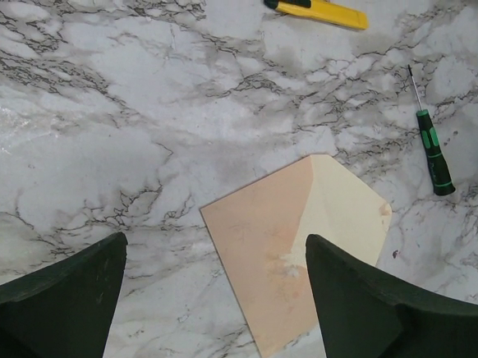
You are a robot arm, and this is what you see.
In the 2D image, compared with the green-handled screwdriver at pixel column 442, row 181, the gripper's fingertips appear lower.
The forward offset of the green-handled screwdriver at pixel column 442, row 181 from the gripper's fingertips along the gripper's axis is 15.9cm.
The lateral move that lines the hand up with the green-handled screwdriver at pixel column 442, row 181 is 23.8cm right.
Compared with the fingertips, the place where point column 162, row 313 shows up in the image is lower.
